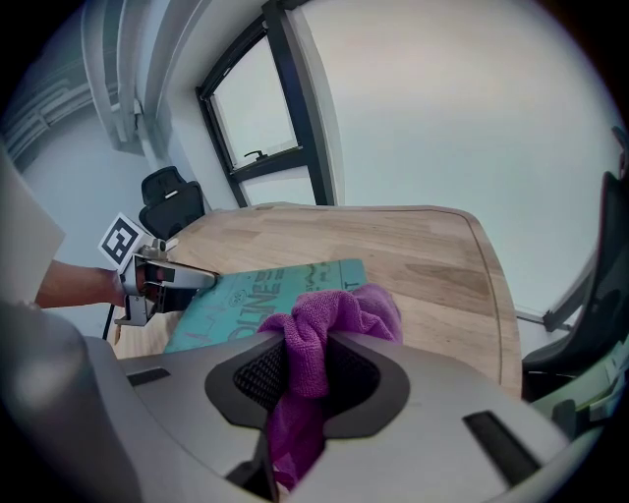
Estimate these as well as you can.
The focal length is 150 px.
- the depth at the cloth at (336, 313)?
a) 2 centimetres
b) 22 centimetres
c) 5 centimetres
d) 10 centimetres
- d
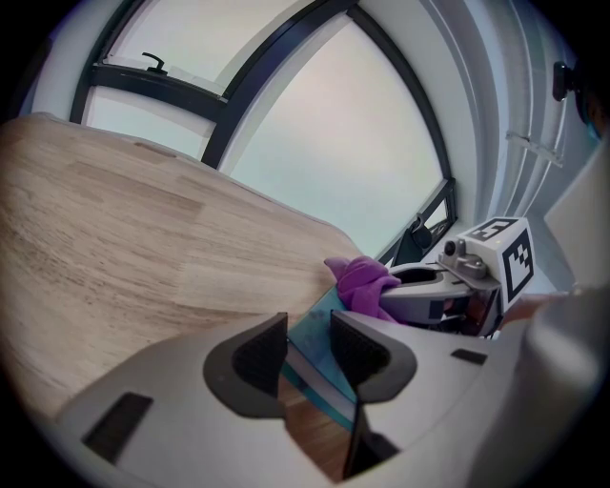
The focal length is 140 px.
- the depth at the teal cover at (319, 324)?
a) 3 centimetres
b) 6 centimetres
c) 2 centimetres
d) 11 centimetres
- d
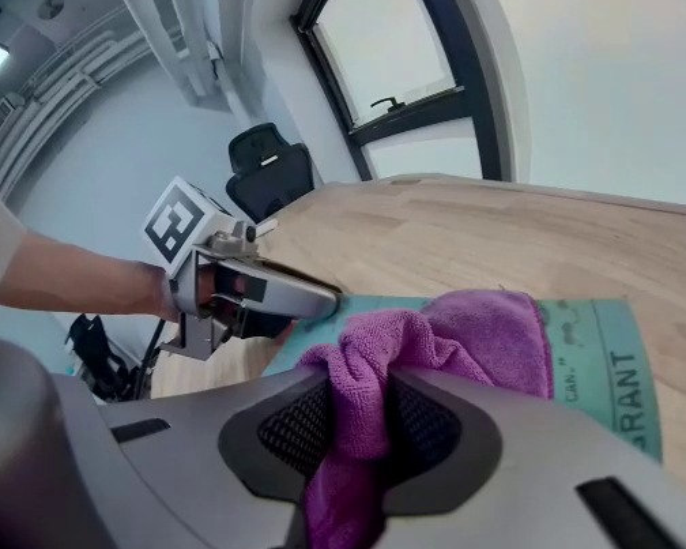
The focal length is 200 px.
- the depth at the cloth at (459, 337)?
a) 11 centimetres
b) 16 centimetres
- a
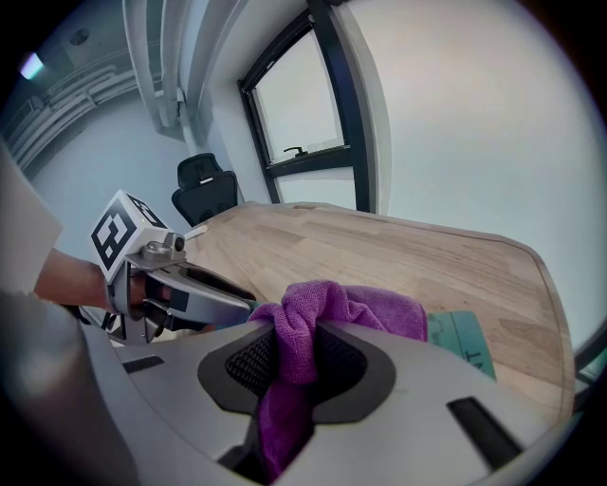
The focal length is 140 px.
- the depth at the point at (294, 337)?
a) 8 centimetres
b) 16 centimetres
c) 4 centimetres
- a
